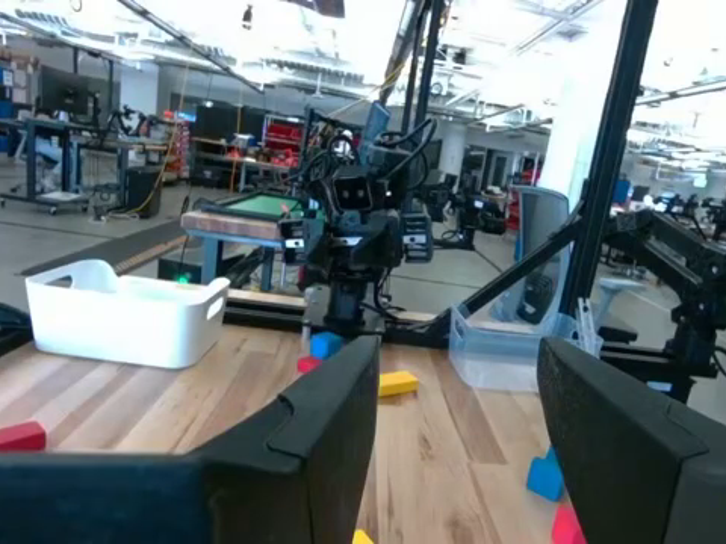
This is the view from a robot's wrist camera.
1. If every pixel's y is replaced by the image height minus y, which side of the red bar seen at 20,437 does the small blue block seen at 545,478 land on, left or right?
right
2. After spinning the image half a turn, is the red bar seen at 20,437 on the right-hand side?
yes
